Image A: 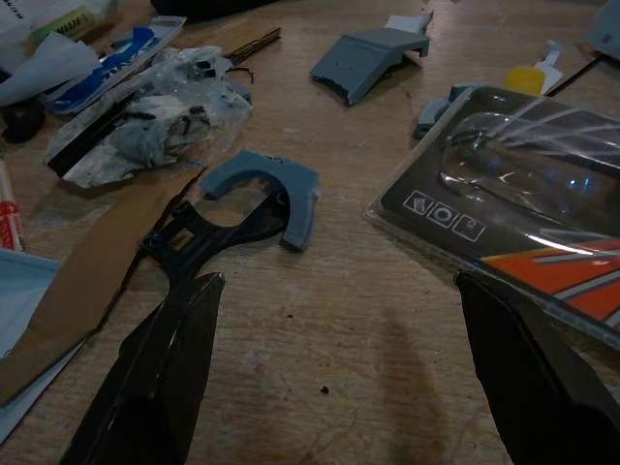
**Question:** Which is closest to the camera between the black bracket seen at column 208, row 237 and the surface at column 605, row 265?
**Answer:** The surface at column 605, row 265 is nearer.

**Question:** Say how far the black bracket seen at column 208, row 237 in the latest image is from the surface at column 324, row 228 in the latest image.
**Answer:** Close to 1.9in.

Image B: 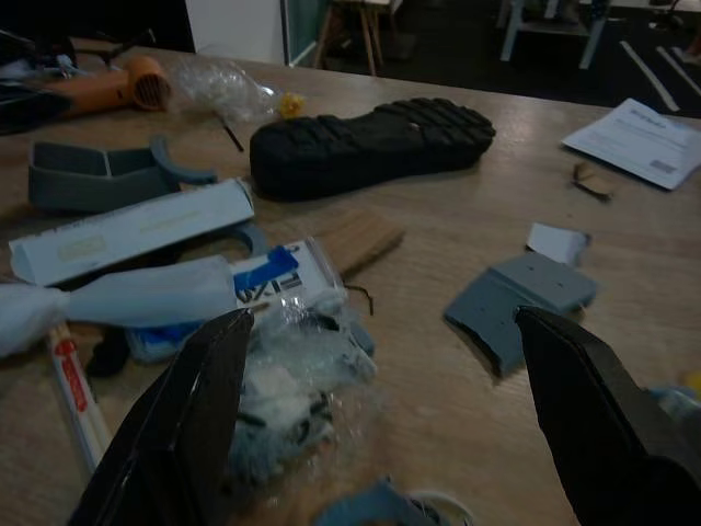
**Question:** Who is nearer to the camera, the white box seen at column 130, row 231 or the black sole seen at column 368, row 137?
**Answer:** That's the white box.

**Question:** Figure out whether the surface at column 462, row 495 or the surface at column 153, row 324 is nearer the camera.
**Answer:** It's the surface at column 462, row 495.

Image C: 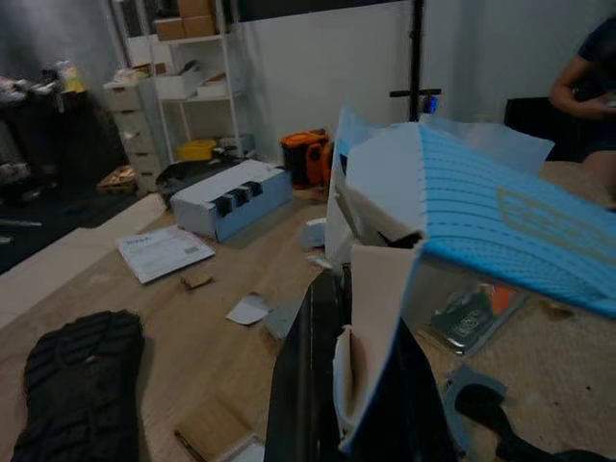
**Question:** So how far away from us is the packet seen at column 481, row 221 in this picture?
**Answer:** It's roughly 2.3in from the lens.

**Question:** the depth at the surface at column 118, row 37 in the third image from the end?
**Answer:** It's about 12.3in away.

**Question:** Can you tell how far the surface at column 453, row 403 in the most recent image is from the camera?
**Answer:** The depth is 10.7in.

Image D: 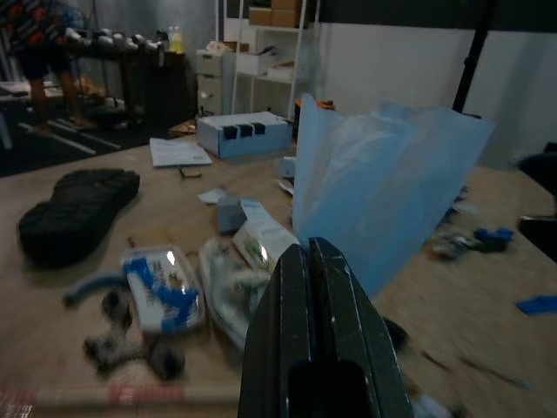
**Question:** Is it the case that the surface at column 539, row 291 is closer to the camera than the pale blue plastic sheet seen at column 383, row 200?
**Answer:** no

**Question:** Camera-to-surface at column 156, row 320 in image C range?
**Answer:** Approximately 16.3in.

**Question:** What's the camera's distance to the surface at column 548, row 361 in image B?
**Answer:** Estimated at 3.6in.

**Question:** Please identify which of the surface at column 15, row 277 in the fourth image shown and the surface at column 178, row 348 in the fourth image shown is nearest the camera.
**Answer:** The surface at column 178, row 348 in the fourth image shown is the nearer one.

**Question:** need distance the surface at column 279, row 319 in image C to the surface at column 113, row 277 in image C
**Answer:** I get 10.0in.

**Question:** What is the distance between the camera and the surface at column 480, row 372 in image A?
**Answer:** It's roughly 3.6in from the lens.

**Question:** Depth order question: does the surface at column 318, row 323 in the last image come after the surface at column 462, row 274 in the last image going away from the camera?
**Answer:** no

